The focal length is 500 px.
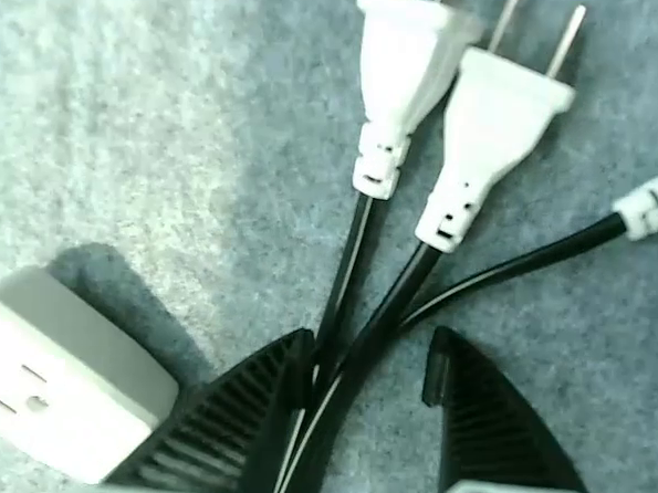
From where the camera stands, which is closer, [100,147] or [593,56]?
[593,56]

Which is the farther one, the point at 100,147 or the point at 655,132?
the point at 100,147

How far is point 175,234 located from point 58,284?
0.030 metres

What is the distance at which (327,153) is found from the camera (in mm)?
117

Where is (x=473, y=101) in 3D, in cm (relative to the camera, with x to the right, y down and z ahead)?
(3.0, -3.0, 10.4)

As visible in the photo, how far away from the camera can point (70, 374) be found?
111mm

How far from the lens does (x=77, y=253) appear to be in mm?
135

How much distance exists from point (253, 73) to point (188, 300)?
60 mm

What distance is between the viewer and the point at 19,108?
12.7 centimetres

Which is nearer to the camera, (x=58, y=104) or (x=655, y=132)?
(x=655, y=132)

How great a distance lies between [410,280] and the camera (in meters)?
0.116

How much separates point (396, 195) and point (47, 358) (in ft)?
0.277

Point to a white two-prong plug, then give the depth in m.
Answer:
(410, 61), 0.101 m

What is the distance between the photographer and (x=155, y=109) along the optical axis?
4.77 inches

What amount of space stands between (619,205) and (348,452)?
9.3 centimetres

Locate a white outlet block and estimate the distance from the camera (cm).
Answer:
(60, 381), 11.1 cm

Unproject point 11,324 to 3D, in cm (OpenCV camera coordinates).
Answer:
(-6.7, 1.6, 10.8)

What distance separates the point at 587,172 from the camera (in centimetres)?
10.9

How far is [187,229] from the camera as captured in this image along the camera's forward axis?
0.420ft
